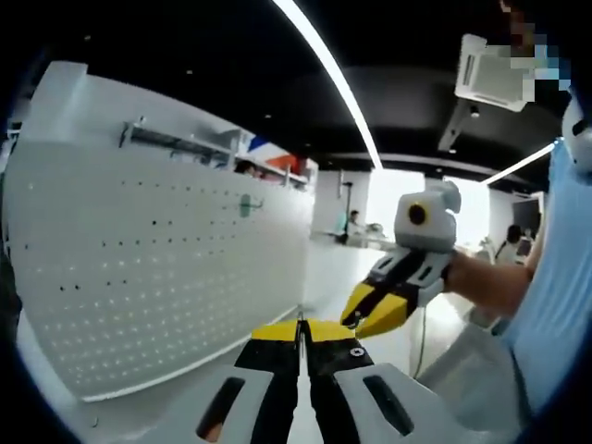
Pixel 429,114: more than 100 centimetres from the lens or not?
yes
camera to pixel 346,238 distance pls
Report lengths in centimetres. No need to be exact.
233
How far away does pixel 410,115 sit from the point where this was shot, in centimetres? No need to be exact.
268
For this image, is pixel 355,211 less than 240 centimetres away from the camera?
no
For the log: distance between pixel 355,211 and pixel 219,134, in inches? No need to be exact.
150
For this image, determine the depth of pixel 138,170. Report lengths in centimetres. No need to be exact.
18
